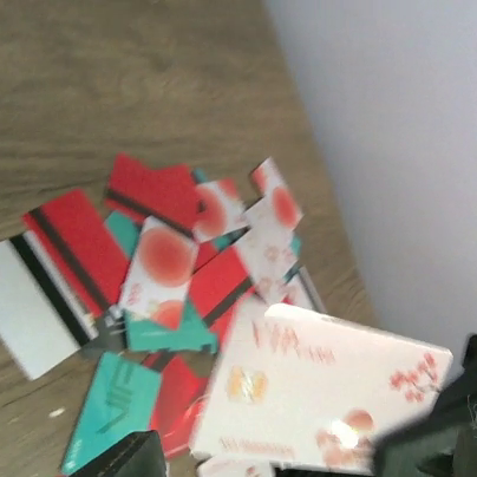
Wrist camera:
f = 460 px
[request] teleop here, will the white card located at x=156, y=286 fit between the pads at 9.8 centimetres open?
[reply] Yes.
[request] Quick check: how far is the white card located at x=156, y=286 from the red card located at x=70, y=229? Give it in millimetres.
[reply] Around 78 millimetres.
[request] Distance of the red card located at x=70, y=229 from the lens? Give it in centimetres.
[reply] Around 33.5 centimetres.
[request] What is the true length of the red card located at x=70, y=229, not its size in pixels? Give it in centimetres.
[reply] Around 8.3 centimetres.
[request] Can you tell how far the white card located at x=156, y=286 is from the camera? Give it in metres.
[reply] Around 0.381 metres.
